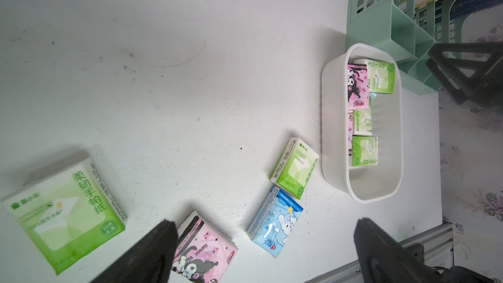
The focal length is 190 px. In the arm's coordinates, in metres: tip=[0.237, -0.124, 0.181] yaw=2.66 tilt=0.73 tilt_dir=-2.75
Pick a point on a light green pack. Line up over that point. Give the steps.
Light green pack: pixel (66, 211)
Where the gripper would land: (199, 171)
Error right in the image ≈ -0.115 m
Error up in the image ≈ -0.018 m
Image right, in the arm's axes = (cos(yaw), sin(yaw)) = (cos(2.66), sin(2.66)) = (-0.886, 0.463)
Image up, in the arm's axes = (-sin(yaw), cos(yaw)) = (-0.463, -0.886)
Move = error right * image right + error up * image up = -0.115 * (-0.886, 0.463) + (-0.018) * (-0.463, -0.886) = (0.110, -0.037) m
Target = tip + move = (0.237, -0.124) + (0.110, -0.037) = (0.347, -0.161) m
Distance to move = sqrt(0.110^2 + (-0.037)^2) = 0.116 m
Lined up to begin with (within 0.02 m)? 0.116 >= 0.02, so no
